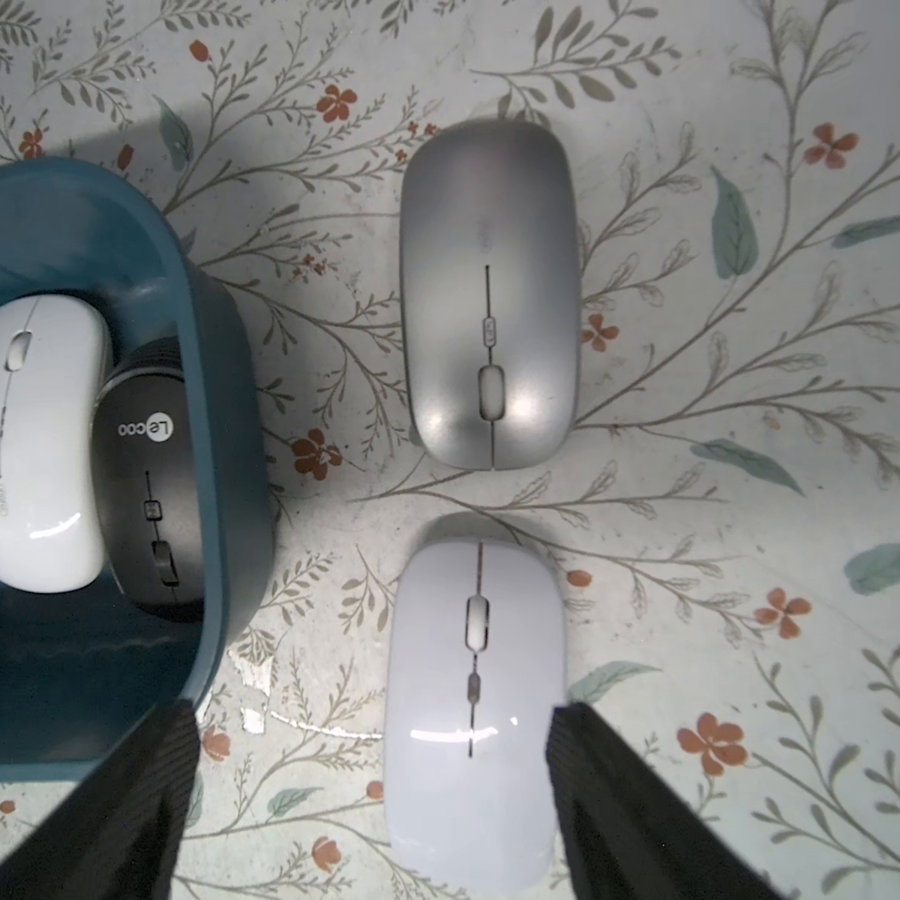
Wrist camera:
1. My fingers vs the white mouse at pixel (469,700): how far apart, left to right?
2.8 cm right.
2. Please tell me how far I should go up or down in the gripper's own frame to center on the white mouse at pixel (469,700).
5.1 cm down.
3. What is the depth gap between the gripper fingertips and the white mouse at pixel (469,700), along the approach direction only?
4.6 cm.
